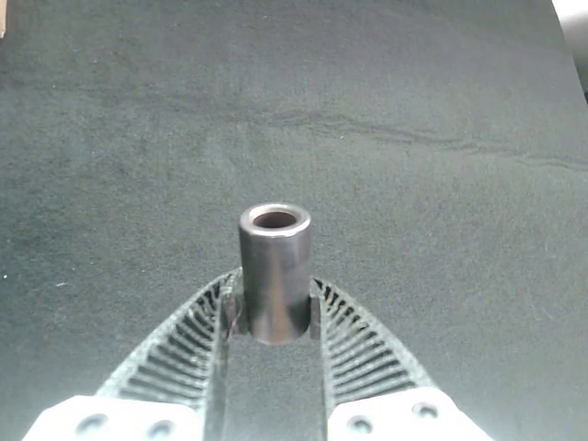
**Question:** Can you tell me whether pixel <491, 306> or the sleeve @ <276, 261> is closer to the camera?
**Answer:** The sleeve @ <276, 261>

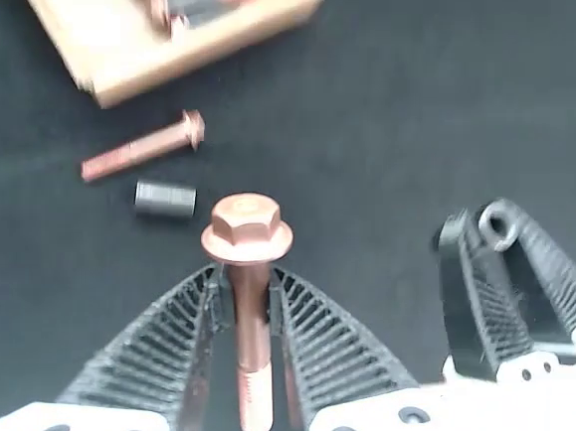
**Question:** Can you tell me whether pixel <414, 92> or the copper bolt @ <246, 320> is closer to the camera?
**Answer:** The copper bolt @ <246, 320>

